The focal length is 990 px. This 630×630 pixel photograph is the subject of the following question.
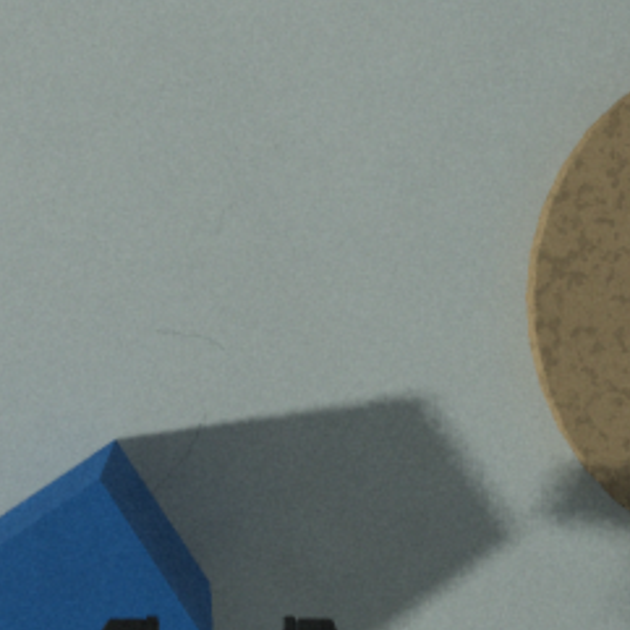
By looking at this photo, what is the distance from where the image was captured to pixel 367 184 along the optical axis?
0.527ft

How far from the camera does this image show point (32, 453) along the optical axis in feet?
0.52

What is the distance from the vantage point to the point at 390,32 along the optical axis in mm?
159

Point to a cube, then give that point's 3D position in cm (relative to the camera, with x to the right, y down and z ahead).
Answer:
(66,589), at (-3.2, 3.5, 13.2)

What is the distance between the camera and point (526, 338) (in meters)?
0.17
